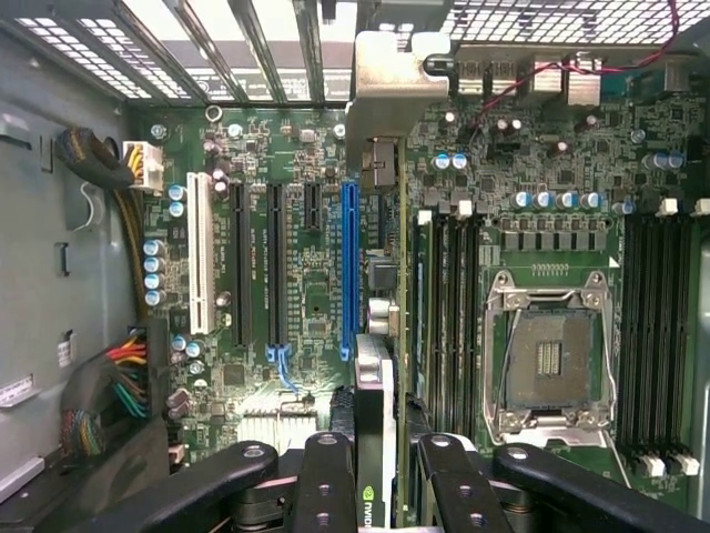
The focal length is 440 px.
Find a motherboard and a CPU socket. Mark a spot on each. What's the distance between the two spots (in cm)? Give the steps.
Motherboard: at (553, 219), depth ≈ 24.9 cm
CPU socket: at (548, 382), depth ≈ 25.4 cm
Offset in the image plane ≈ 9.5 cm
Depth offset = 25.4 − 24.9 = 0.5 cm
Total distance = √(offset in the image plane² + depth offset²) = √(9.5² + 0.5²) = 9.5 cm
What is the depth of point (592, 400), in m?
0.256
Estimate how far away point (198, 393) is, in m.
0.249
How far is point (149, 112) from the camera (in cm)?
23.8
